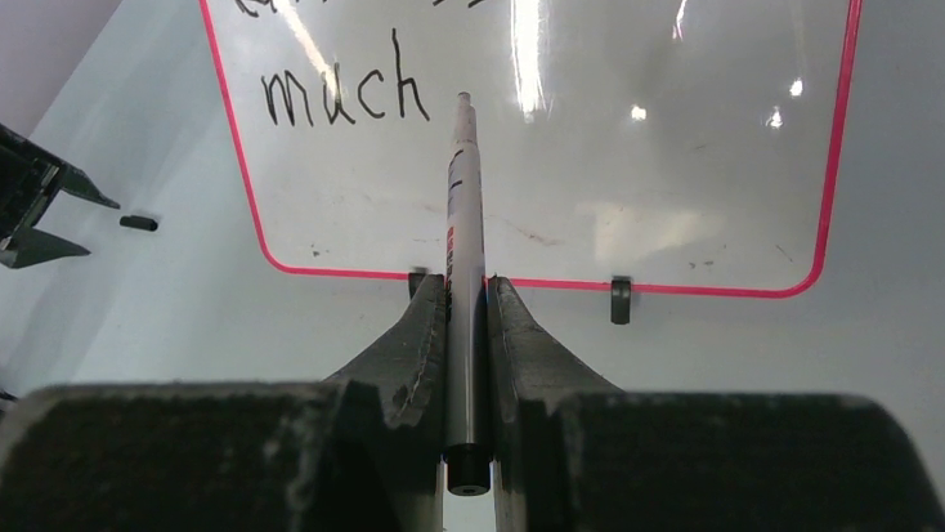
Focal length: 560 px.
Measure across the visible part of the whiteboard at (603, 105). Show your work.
True size ≈ 41.9 cm
Edge pixels: (225, 105), (846, 105)
Size in the image = 846 − 225 = 621 px
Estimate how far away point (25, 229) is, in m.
0.453
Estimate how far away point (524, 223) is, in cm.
39.7
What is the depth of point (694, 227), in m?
0.365
